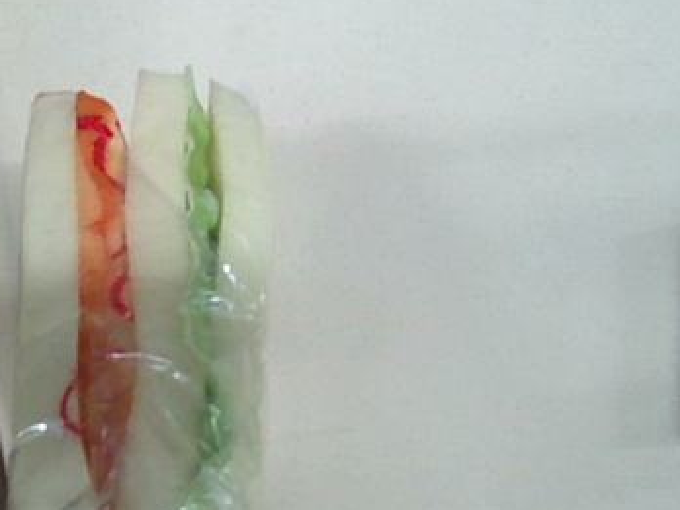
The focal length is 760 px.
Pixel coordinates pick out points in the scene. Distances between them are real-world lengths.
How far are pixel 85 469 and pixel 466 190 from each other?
17.1 cm

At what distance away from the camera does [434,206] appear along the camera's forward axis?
0.258m

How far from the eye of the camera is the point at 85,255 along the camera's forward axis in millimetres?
139

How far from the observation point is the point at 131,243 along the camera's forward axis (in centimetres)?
14.2

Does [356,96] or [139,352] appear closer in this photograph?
[139,352]

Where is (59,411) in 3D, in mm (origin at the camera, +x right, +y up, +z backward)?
(-48, -27, -125)

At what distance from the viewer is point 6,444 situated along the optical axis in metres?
0.241

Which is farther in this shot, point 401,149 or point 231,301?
point 401,149

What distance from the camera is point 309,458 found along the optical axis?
26.3cm

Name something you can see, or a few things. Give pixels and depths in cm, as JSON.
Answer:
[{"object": "sandwich", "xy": [137, 358], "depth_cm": 13.2}]

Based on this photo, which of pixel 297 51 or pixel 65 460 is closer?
pixel 65 460

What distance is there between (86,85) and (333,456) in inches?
5.87

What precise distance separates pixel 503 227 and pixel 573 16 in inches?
2.85

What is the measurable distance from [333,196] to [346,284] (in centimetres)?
3.0

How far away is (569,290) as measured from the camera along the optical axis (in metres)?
0.270

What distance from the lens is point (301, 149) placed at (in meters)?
0.247

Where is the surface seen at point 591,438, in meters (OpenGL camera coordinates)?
(0.088, -0.065, -0.280)

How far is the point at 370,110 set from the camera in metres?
0.249
